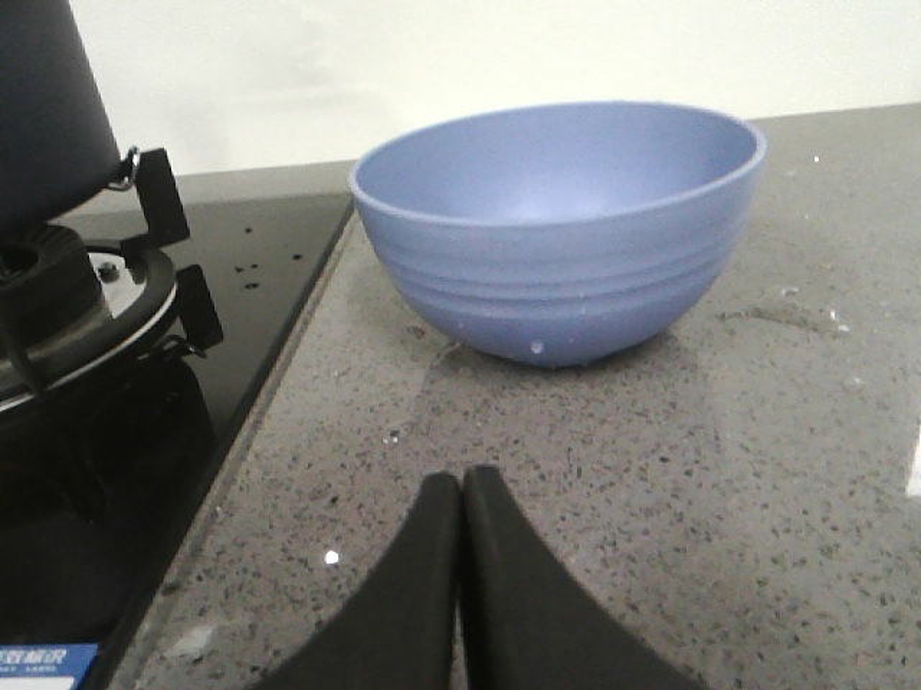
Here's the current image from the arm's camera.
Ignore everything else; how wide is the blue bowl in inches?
Approximately 4.7 inches.

